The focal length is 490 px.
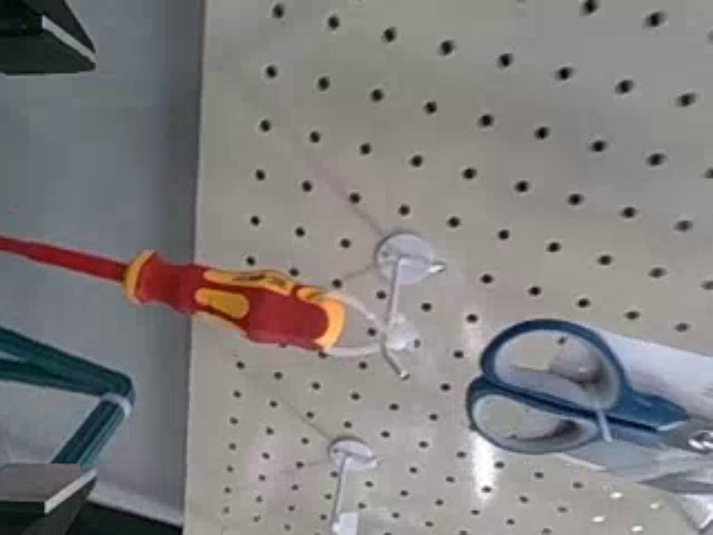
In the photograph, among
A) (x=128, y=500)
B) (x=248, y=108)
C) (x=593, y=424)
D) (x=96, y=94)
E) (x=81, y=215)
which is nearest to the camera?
(x=593, y=424)

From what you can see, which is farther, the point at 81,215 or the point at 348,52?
the point at 81,215

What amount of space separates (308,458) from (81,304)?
0.749 feet

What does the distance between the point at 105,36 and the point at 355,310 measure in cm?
23.2

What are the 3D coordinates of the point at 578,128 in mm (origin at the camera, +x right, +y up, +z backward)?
(111, 70, -246)

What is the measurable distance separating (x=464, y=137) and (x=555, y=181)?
0.054 metres

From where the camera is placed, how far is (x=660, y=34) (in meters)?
0.223

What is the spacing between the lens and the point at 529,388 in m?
0.211

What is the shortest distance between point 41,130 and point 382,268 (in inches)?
10.11

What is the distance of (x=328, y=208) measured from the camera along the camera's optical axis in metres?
0.285

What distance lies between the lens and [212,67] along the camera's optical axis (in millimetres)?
260

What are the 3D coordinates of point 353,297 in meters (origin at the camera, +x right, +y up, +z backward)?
(-0.002, -0.019, -0.309)

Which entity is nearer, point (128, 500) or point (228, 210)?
point (228, 210)

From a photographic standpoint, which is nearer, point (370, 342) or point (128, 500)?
point (370, 342)

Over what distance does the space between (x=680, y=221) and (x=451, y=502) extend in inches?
10.31

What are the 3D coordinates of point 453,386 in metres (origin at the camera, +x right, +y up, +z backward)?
(0.065, -0.081, -0.329)

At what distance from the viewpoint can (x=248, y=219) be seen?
29.7 centimetres

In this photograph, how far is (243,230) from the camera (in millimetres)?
301

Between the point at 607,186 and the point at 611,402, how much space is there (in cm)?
11.3

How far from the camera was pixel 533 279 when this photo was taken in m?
0.285

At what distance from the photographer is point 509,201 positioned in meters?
0.267

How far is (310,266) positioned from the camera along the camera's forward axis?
30.4 cm

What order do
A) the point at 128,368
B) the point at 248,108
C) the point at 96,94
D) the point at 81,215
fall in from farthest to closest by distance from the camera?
the point at 128,368
the point at 81,215
the point at 96,94
the point at 248,108
